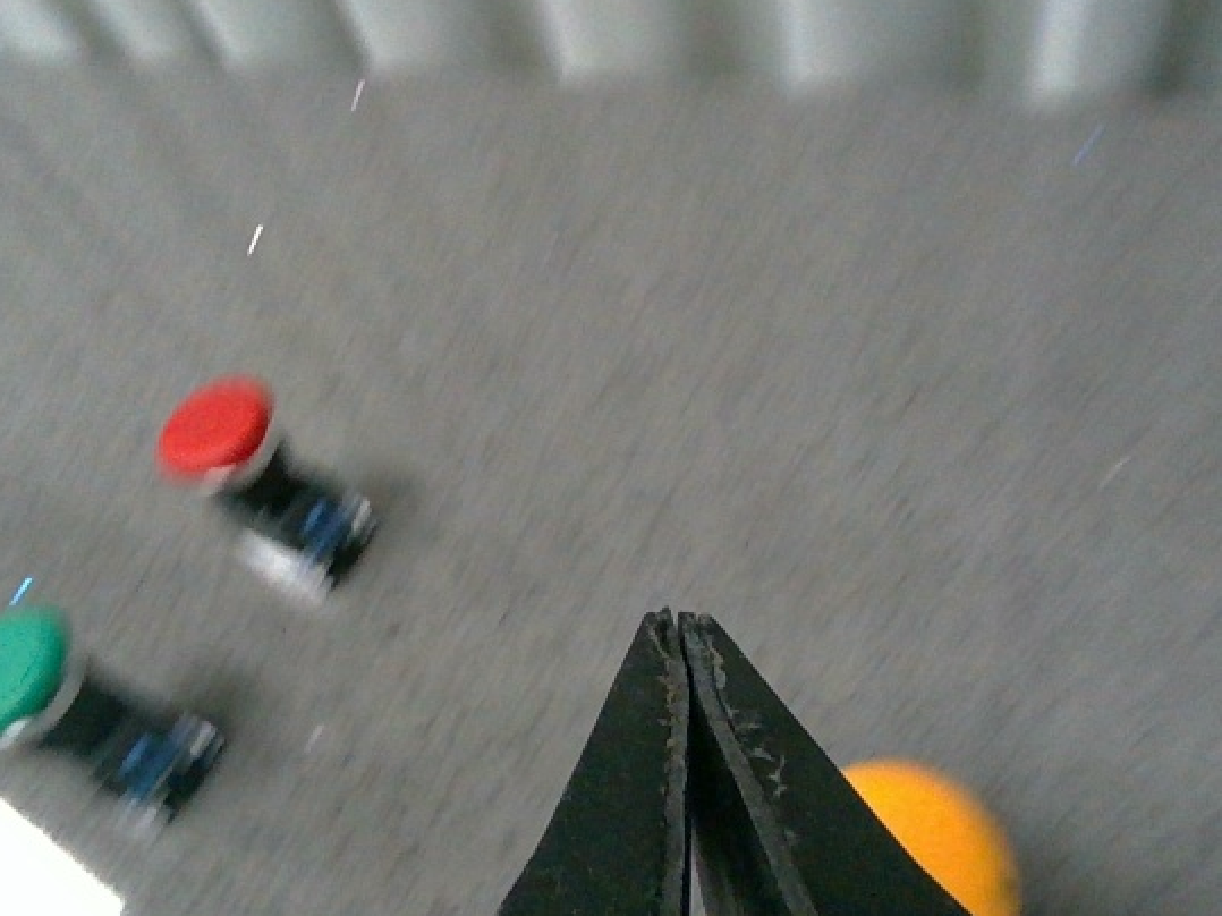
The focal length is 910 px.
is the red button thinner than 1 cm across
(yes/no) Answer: No.
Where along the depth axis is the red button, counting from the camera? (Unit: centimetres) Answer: 28.3 cm.
